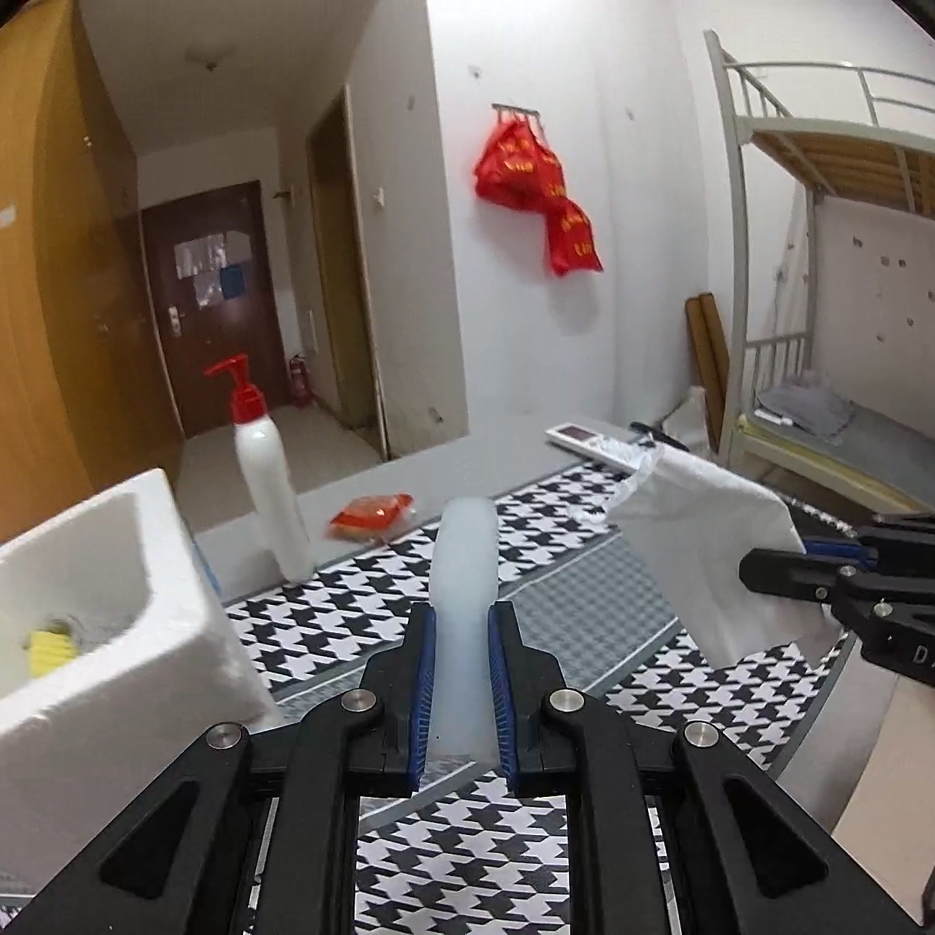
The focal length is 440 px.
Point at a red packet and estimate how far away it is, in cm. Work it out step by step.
Location: (373, 512)
Opposite edges: (328, 524), (406, 515)
Size in the image = sqrt((406 - 328)^2 + (524 - 515)^2) = 79 px
Actual size ≈ 7.9 cm
Depth = focal length * actual size / size in the image = 440 * 7.9 / 79 = 44.0 cm
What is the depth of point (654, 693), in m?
0.243
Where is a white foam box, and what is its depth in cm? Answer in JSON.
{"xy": [118, 647], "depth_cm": 9.7}
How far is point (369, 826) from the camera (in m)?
0.186
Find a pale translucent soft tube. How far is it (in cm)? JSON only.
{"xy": [464, 567], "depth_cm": 14.1}
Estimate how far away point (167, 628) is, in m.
0.106
